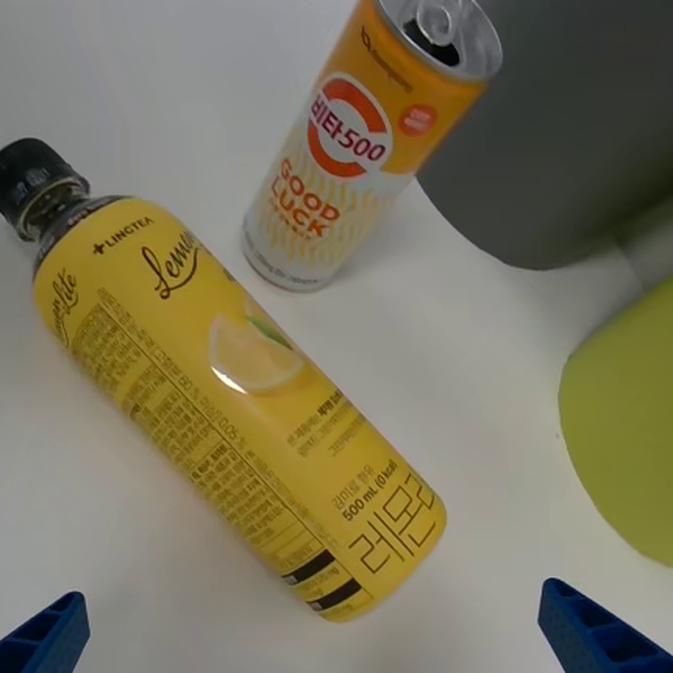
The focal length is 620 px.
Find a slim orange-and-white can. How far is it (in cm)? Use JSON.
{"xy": [366, 131], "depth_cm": 21.7}
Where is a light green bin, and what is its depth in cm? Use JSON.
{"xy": [636, 425], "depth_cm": 31.0}
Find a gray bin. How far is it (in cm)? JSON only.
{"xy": [583, 99], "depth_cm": 29.1}
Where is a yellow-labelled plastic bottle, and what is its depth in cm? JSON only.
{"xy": [224, 395], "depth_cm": 20.0}
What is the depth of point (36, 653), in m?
0.120
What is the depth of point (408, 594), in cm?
27.2
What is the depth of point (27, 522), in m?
0.216
